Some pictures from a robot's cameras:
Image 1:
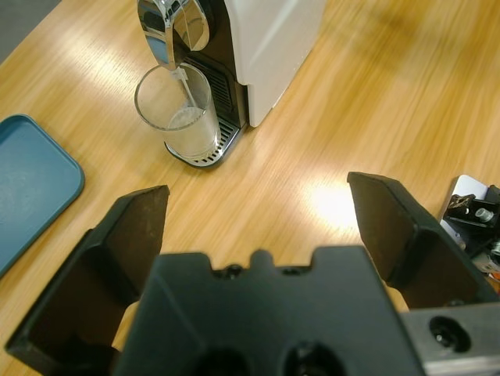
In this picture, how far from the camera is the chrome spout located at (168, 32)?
Approx. 16.2 centimeters.
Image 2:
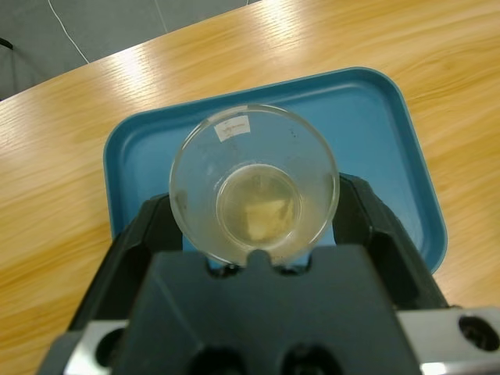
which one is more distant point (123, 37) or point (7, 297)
Point (123, 37).
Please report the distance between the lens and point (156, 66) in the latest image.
Approx. 20.7 centimeters.
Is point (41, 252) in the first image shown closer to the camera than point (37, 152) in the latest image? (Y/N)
N.
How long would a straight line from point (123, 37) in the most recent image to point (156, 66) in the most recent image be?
Approx. 121.2 centimeters.
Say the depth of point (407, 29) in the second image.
Approx. 20.4 centimeters.
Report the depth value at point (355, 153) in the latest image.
Approx. 18.5 centimeters.
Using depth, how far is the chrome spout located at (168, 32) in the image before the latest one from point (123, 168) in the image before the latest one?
Approx. 20.8 centimeters.
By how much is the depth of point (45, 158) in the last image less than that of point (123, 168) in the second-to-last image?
12.0 centimeters.
